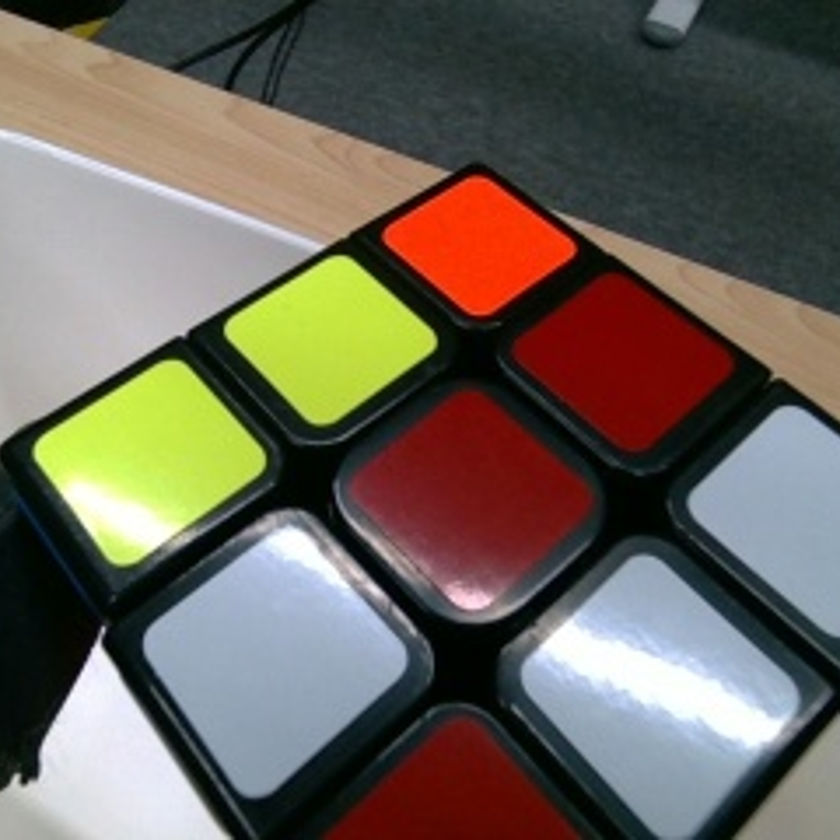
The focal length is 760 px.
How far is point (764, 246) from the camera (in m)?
1.125
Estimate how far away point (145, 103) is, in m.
0.355
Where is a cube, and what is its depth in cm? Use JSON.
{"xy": [463, 526], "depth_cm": 6.8}
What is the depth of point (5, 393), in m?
0.210
